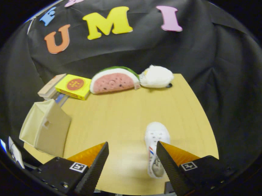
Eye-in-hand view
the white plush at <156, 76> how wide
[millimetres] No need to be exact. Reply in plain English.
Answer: Side to side, the width of the white plush at <156, 76> is about 192 mm.
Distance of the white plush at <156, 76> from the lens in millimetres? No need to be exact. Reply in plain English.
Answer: The white plush at <156, 76> sits 484 mm from the camera.
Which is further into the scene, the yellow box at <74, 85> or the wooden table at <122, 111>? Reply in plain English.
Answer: Between the yellow box at <74, 85> and the wooden table at <122, 111>, the greater distance from the camera belongs to the yellow box.
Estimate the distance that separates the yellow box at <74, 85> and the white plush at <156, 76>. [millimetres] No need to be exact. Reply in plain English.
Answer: The distance from the yellow box at <74, 85> to the white plush at <156, 76> is 523 mm.
